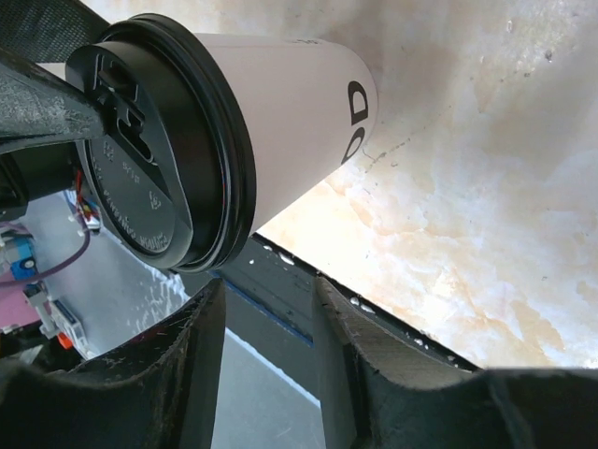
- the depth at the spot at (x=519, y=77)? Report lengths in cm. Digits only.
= 16.1
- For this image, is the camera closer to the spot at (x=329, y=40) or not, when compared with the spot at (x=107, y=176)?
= no
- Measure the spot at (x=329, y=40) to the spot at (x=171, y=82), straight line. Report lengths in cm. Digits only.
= 12.0
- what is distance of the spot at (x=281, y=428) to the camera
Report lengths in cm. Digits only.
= 39.2
